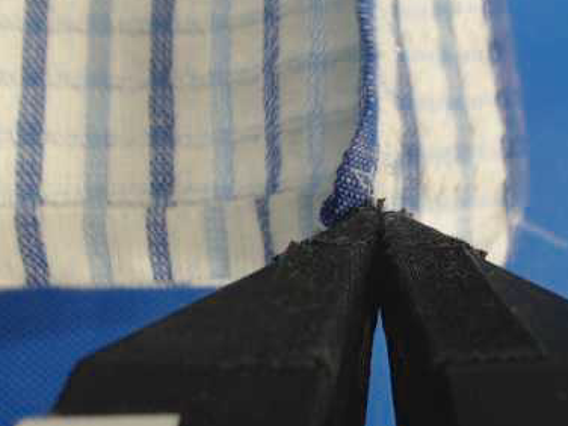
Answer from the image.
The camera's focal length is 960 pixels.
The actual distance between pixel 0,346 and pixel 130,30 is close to 78 millimeters.
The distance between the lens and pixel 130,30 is 227 millimeters.
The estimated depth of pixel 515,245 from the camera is 252 millimeters.
